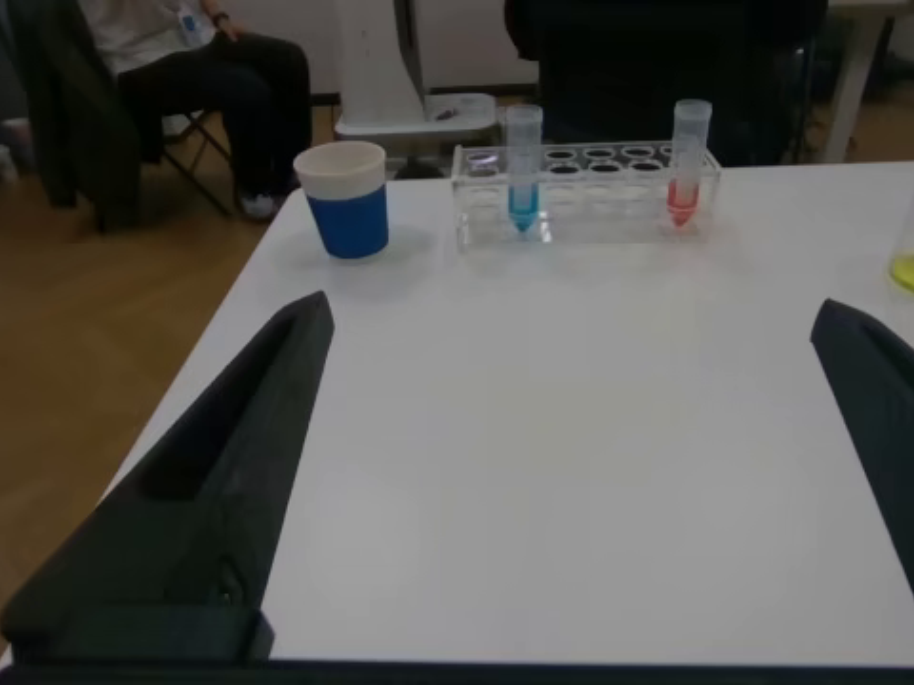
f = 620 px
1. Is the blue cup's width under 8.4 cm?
Yes.
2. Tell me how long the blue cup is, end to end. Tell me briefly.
Probably 10.4 cm.
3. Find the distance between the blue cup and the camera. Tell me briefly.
Its depth is about 53.5 cm.
